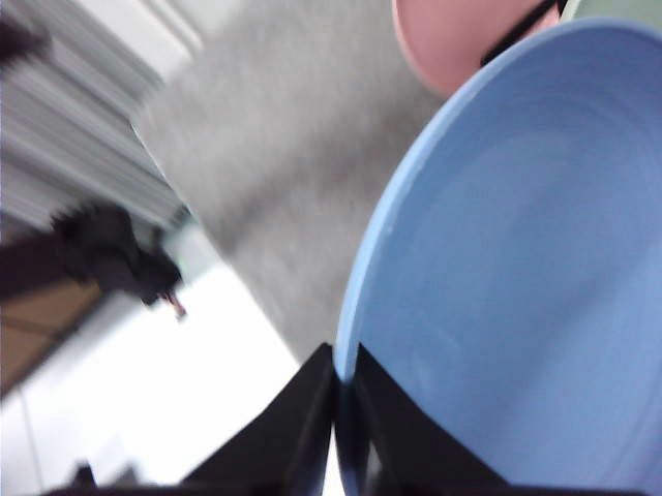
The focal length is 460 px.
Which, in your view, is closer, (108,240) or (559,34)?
(559,34)

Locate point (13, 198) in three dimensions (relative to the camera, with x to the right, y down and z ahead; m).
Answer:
(-0.991, -0.146, 1.426)

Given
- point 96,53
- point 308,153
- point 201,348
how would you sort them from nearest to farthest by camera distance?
point 201,348 < point 308,153 < point 96,53

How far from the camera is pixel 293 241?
0.53 meters

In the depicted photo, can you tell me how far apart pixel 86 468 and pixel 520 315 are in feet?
1.71

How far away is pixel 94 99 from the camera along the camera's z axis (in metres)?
1.40

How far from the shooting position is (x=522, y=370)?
17.3 cm

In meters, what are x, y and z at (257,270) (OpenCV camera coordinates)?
(-0.096, 0.027, 0.541)

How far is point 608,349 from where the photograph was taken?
18.7cm

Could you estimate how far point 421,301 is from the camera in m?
0.15

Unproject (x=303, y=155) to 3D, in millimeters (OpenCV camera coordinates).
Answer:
(-45, -114, 583)

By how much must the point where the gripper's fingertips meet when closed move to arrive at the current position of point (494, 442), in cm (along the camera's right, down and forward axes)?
(5.5, 4.1, 4.5)

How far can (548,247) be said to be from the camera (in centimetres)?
17.1

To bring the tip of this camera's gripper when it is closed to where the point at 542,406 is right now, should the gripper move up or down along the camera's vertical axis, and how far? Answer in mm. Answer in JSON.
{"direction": "down", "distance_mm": 31}

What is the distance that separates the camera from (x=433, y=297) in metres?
0.15

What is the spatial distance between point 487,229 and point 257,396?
1.234 ft

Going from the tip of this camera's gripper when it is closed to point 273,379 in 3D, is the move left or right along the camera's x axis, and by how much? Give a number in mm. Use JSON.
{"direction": "left", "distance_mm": 67}

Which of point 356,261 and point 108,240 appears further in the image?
point 108,240

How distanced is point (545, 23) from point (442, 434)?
46.3 centimetres

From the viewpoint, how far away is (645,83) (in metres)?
0.16

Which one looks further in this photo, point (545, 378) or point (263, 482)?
point (545, 378)

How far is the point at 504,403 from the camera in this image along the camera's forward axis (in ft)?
0.56

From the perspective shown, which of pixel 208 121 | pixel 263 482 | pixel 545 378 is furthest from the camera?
pixel 208 121

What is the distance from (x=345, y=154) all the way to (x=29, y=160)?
1.26 metres

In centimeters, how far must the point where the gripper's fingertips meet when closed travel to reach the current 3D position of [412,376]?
3.2

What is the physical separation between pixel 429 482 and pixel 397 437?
0.037ft

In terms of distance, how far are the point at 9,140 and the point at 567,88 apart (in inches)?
61.90
